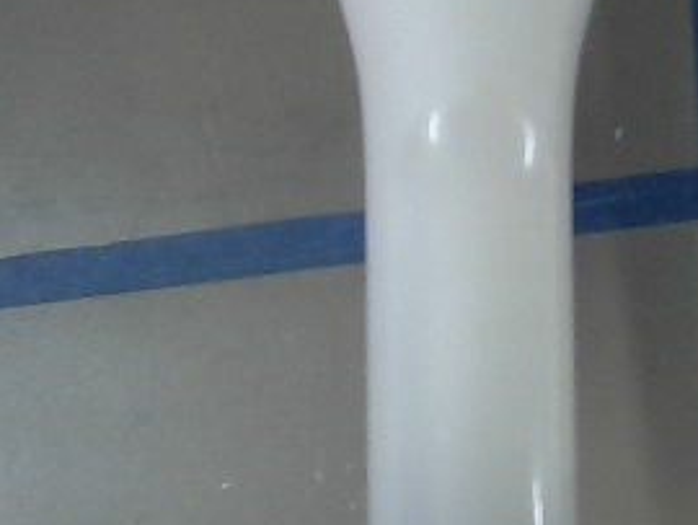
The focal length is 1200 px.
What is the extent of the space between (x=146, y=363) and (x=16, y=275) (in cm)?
2.9

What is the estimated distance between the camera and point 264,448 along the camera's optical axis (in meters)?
0.234

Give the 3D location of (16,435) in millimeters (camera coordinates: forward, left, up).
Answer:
(235, 65, -34)

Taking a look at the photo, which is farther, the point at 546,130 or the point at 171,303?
the point at 171,303

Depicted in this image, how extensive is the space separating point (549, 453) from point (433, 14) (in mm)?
48

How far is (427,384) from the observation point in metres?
0.126

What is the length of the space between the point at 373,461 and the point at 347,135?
0.319ft

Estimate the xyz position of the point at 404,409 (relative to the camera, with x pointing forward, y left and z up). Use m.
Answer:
(0.127, -0.006, -0.016)

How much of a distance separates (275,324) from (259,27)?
5.5 cm

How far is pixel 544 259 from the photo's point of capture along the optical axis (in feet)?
0.417

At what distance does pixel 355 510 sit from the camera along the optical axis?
23.7 centimetres

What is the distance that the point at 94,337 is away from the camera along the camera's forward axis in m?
0.229

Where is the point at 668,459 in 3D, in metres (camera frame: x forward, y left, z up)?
(0.233, -0.063, -0.039)

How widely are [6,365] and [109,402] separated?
0.021m

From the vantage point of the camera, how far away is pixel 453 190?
0.125m

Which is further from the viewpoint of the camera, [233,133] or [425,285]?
[233,133]

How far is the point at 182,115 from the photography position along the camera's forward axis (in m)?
0.218

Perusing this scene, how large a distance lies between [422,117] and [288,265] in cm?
10.2

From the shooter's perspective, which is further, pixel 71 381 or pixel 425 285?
pixel 71 381

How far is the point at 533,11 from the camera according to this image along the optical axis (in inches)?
4.94

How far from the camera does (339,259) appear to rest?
0.224 m
